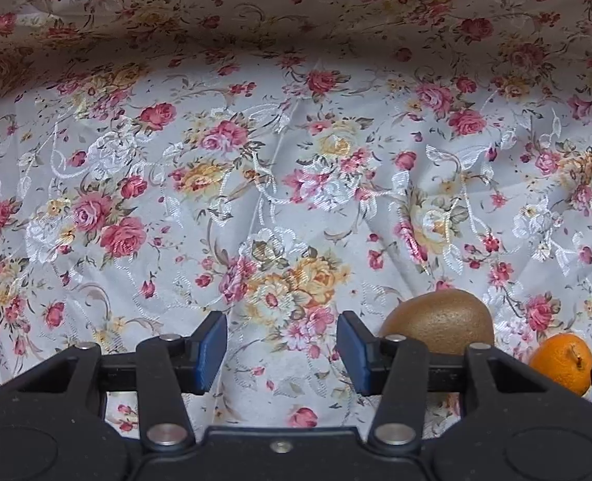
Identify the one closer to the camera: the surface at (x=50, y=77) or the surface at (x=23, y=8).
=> The surface at (x=23, y=8).
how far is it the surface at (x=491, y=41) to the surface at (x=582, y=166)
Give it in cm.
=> 11.7 centimetres.
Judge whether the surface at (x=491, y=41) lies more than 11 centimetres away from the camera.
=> Yes.
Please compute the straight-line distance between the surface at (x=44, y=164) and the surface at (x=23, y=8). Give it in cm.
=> 12.9 centimetres.
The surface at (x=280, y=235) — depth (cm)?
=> 21.7 centimetres.
